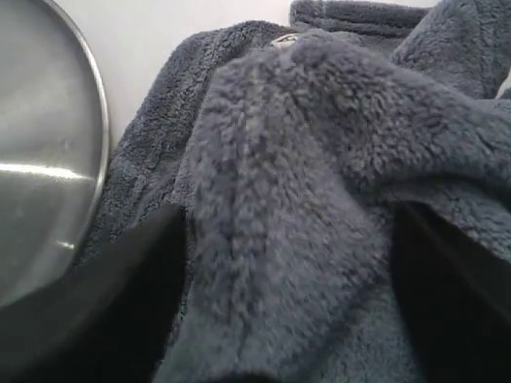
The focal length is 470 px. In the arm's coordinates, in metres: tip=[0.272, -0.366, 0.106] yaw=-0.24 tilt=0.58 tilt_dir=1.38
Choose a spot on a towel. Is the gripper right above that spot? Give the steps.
Towel: pixel (289, 150)
Spot straight below the gripper: (293, 256)
Error right in the image ~ 0.000 m
Error up in the image ~ 0.026 m
Image right, in the arm's axes = (cos(yaw), sin(yaw)) = (cos(-0.24), sin(-0.24)) = (0.971, -0.238)
Image up, in the arm's axes = (-sin(yaw), cos(yaw)) = (0.238, 0.971)
Move = error right * image right + error up * image up = 0.000 * (0.971, -0.238) + 0.026 * (0.238, 0.971) = (0.006, 0.025) m
New position = tip + move = (0.272, -0.366) + (0.006, 0.025) = (0.278, -0.341) m
Distance to move = sqrt(0.006**2 + 0.025**2) = 0.026 m
Lined up (within 0.02 m)? 0.026 >= 0.02, so no
